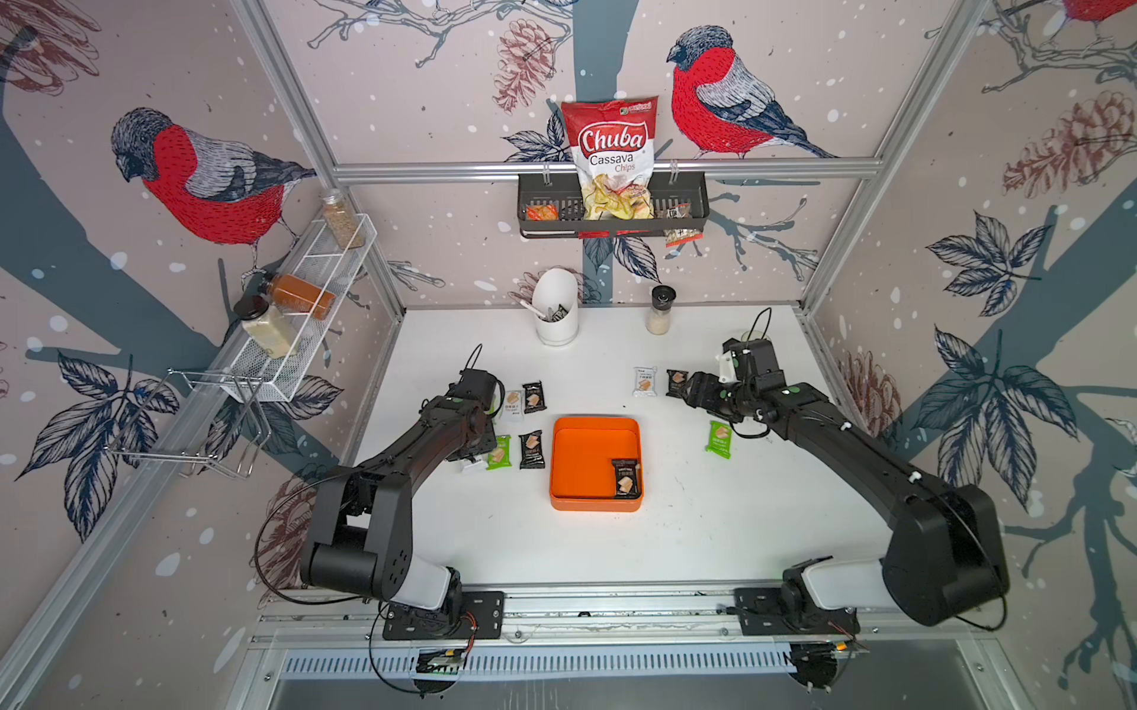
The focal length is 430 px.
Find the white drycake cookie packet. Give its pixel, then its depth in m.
(646, 376), 1.054 m
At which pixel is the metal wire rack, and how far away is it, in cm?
(199, 420), 59.5 cm
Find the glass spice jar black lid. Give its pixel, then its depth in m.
(659, 319), 1.134 m
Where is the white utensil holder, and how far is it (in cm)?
(555, 291), 108.6 cm
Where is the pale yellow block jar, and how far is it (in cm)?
(263, 321), 65.6 cm
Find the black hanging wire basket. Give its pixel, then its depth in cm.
(549, 206), 91.8 cm
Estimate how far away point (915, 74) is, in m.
0.821
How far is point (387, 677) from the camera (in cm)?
69.5
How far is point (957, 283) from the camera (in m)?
0.776
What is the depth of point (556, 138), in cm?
92.9
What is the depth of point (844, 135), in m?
0.911
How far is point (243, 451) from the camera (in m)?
0.653
